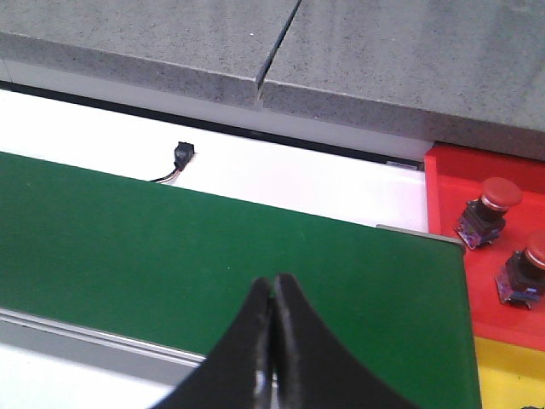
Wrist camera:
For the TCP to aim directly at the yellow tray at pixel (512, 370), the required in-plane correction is 8 inches right and 8 inches down.
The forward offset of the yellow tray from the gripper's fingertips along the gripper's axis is 8 inches.
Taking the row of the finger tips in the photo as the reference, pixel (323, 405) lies below it.
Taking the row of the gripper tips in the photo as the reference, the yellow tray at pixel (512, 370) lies below it.
